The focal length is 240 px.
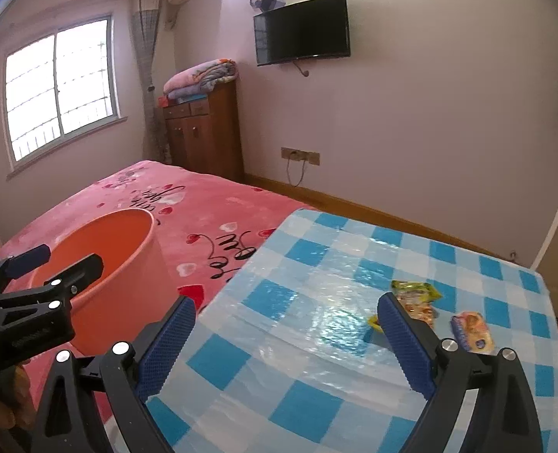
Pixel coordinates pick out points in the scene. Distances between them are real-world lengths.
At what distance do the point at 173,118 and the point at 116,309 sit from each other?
7.960 feet

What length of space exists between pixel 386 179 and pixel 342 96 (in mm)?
589

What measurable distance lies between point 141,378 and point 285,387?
0.643 feet

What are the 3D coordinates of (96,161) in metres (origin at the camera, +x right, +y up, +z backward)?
(-1.952, 0.704, -1.928)

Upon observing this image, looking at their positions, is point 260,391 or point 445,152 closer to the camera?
point 260,391

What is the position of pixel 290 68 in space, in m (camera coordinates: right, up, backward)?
(0.067, 1.108, -1.401)

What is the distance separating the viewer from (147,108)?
2.148 m

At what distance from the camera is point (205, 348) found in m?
0.248

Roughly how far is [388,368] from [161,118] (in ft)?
9.406

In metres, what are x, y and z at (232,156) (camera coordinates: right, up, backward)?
(-0.419, 0.629, -2.053)

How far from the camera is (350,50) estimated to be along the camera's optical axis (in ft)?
3.537

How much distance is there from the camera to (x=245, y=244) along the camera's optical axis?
60.2cm

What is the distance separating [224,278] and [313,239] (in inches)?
8.96

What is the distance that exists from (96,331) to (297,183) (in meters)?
1.795

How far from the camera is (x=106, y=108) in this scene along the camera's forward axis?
1.931 metres

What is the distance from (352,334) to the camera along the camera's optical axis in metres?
0.255

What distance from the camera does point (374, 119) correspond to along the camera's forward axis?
1.234 m

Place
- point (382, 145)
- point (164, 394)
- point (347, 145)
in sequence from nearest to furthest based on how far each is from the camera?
point (164, 394)
point (382, 145)
point (347, 145)

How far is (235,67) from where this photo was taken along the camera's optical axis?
5.469 feet

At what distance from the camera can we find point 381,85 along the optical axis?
109.2 cm

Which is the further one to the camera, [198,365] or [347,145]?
[347,145]

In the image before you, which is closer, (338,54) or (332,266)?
(332,266)

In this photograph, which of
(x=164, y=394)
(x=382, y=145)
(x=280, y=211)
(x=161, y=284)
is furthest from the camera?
(x=382, y=145)
